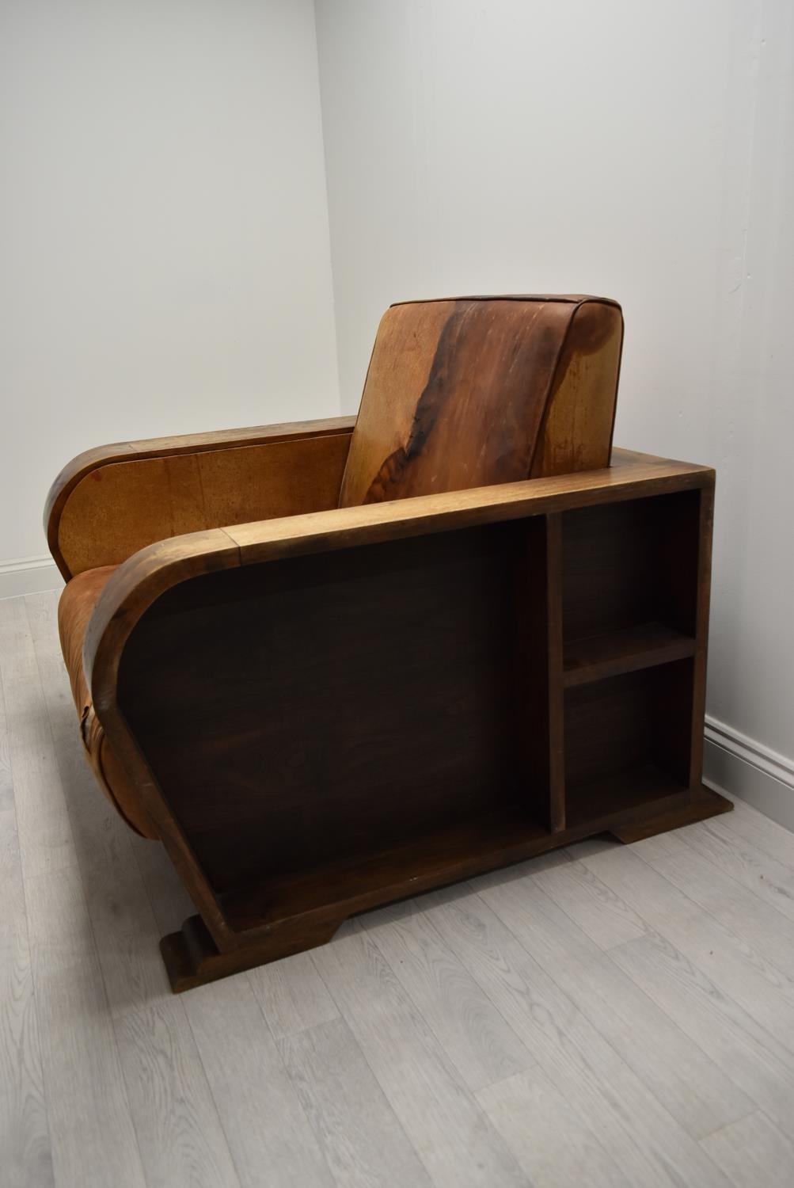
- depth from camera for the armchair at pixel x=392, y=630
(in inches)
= 74.1
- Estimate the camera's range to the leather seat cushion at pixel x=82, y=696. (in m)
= 1.895
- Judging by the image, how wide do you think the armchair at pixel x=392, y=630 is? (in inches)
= 38.7
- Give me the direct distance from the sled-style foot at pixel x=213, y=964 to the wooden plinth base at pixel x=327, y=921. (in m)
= 0.168
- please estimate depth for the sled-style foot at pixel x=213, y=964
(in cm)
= 183.1
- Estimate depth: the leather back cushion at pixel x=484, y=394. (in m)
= 1.951
